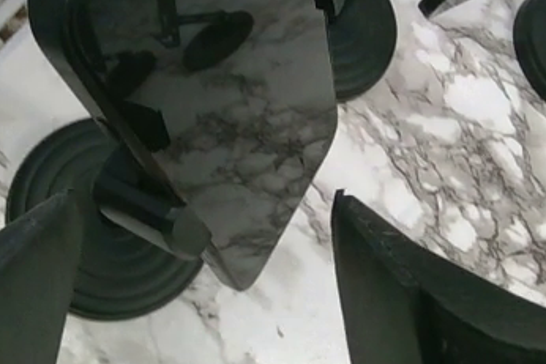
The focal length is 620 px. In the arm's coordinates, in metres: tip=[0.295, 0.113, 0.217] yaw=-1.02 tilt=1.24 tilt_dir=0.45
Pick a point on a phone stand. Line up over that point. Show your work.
Phone stand: pixel (46, 164)
Going straight down, the gripper lands at: (205, 211)
Error right in the picture ~ -0.042 m
Error up in the picture ~ 0.065 m
Picture right, in the arm's axes = (cos(yaw), sin(yaw)) = (cos(-1.02), sin(-1.02)) = (0.523, -0.852)
Picture up, in the arm's axes = (-sin(yaw), cos(yaw)) = (0.852, 0.523)
Move = error right * picture right + error up * picture up = -0.042 * (0.523, -0.852) + 0.065 * (0.852, 0.523) = (0.033, 0.070) m
New position = tip + move = (0.295, 0.113) + (0.033, 0.070) = (0.328, 0.183) m
Length of the move = sqrt(0.033**2 + 0.070**2) = 0.077 m
Lined up before the move (within 0.02 m)? 0.077 >= 0.02, so no
